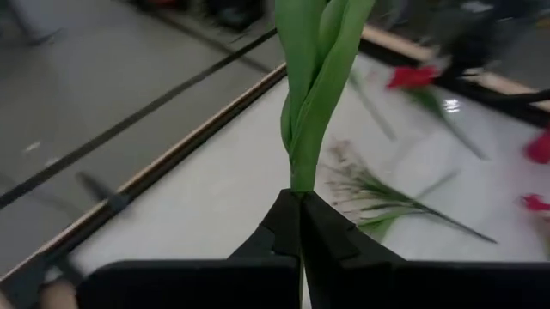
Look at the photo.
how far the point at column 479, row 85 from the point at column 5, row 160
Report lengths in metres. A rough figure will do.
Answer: Around 2.17 meters.
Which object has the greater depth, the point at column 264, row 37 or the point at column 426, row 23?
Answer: The point at column 426, row 23.
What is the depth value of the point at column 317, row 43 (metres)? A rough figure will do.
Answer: Around 0.10 meters.
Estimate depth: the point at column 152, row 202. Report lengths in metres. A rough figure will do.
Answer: Around 0.48 meters.
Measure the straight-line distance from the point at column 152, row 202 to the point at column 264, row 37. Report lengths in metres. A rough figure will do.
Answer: Around 2.40 meters.
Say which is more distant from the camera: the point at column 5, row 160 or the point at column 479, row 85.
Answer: The point at column 5, row 160.
